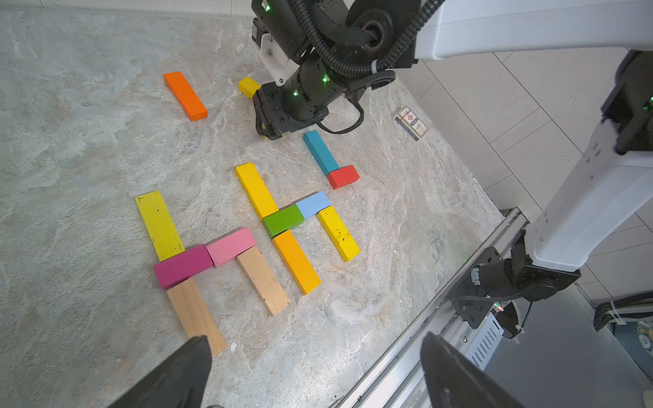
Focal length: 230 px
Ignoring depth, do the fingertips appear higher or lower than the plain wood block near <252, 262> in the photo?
lower
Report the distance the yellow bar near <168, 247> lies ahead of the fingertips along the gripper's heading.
172 mm
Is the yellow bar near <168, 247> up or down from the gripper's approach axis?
down
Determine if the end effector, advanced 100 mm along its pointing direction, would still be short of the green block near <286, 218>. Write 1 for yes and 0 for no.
1
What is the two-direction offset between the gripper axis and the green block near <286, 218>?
47 mm to the left and 78 mm down
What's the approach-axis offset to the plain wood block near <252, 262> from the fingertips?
188 mm
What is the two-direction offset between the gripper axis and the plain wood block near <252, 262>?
88 mm to the left and 108 mm down
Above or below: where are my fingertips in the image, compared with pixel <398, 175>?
below
